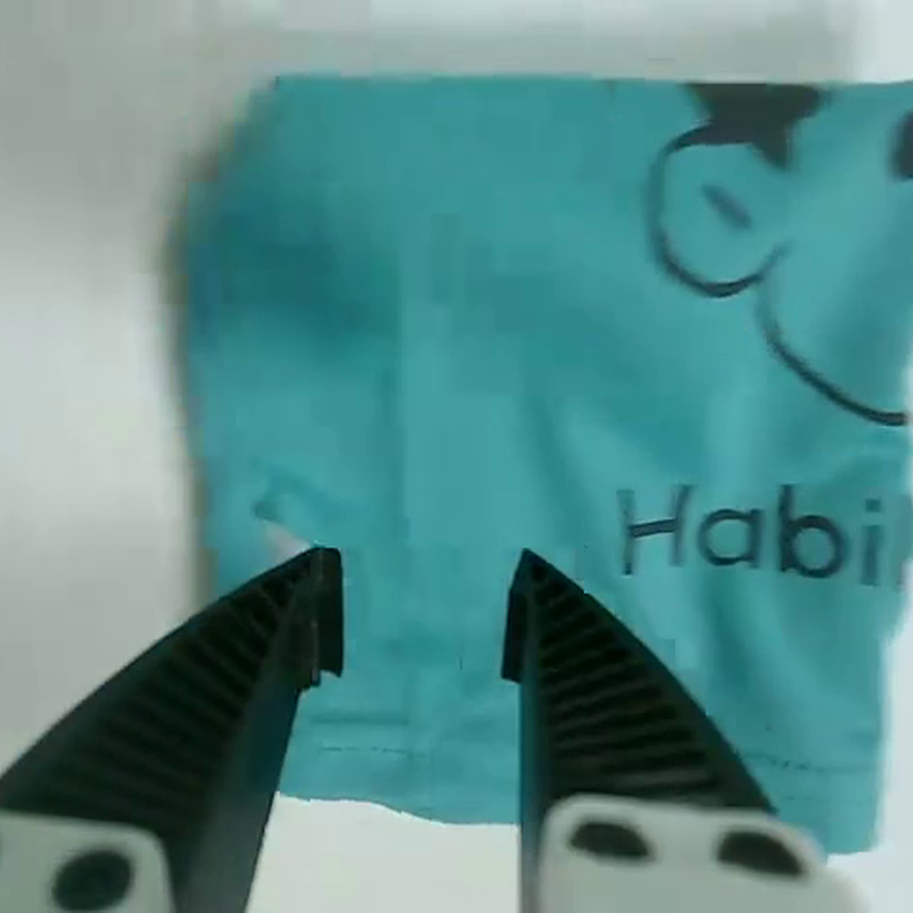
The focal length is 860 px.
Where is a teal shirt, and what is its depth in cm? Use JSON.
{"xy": [524, 343], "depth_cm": 15.6}
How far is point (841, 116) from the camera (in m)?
0.141
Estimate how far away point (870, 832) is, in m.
0.179
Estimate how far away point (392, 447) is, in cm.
16.8
